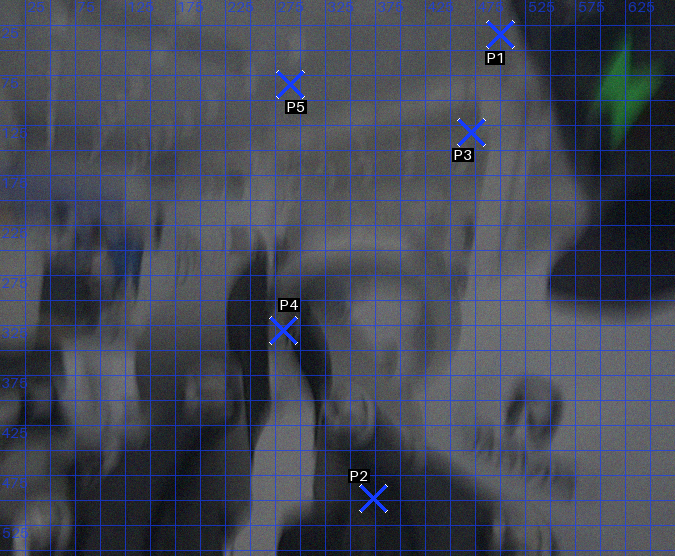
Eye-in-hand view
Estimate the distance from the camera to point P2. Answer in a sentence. The distance from the camera to point P2 is 0.08 m.
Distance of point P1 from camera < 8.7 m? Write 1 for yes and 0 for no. 1
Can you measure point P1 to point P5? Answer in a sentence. Point P5 lies at a distance from point P1 of about 3.16 m.
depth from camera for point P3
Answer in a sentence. Looking through the camera, point P3 is about 7.25 m away.
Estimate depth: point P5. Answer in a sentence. Point P5 has a depth from the camera of 7.65 m.
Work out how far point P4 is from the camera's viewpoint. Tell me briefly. Point P4 lies at roughly 0.12 m from the camera.
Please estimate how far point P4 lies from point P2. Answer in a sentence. The direct distance between point P4 and point P2 works out to 0.05 m.
